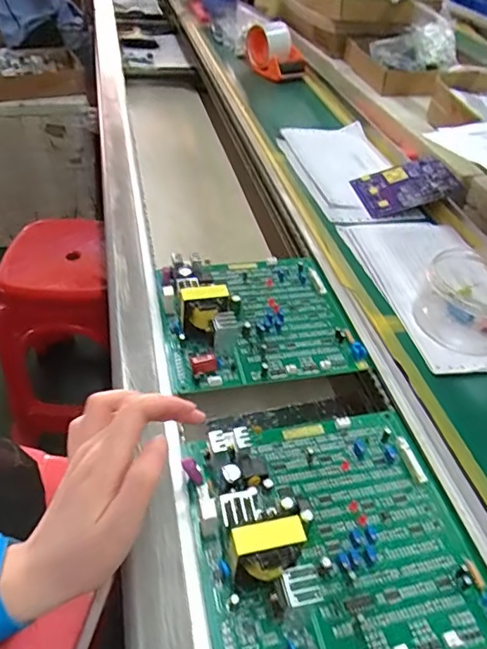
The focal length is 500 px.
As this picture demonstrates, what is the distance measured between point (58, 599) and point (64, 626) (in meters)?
0.32

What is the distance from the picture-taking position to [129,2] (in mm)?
1611

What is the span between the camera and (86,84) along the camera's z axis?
1.54 metres

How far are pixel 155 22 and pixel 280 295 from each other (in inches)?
52.03

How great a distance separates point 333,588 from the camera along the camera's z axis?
1.067 feet

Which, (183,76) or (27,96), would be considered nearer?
(183,76)

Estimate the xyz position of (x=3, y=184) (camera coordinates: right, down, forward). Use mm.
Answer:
(-772, -451, 1619)

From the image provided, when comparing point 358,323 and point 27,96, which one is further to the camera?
point 27,96

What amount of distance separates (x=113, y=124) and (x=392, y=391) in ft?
2.05

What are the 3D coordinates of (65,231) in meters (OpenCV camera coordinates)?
(-0.393, -0.204, 1.110)

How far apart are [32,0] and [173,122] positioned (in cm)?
73.6

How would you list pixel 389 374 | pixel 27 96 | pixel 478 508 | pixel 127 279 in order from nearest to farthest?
pixel 478 508
pixel 389 374
pixel 127 279
pixel 27 96

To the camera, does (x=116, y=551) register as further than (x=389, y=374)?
No

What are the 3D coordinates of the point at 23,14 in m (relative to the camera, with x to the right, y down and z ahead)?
(-0.702, -0.990, 1.609)

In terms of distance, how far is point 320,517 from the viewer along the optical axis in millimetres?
358

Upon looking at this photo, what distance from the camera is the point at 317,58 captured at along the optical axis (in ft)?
3.37

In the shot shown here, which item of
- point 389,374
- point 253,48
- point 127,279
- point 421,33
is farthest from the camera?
point 253,48

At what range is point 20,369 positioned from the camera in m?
1.09

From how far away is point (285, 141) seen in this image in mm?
782

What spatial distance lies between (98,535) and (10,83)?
1586mm

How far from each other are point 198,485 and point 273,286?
248 mm

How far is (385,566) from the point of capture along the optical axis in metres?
0.34

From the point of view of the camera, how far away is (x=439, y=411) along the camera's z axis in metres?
0.41
